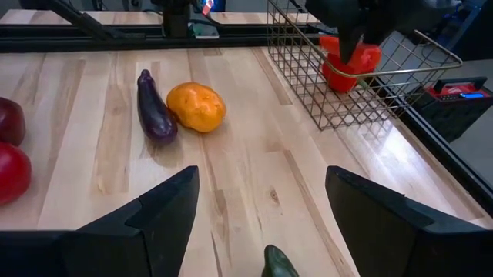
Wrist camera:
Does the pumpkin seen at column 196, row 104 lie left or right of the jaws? Left.
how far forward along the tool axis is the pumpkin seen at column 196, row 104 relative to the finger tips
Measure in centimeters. About 23.4 cm.
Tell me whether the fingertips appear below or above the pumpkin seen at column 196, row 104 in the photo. Below.
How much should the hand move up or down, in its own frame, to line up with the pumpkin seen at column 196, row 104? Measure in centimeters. 2.2 cm down.
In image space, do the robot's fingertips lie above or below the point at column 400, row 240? Above.
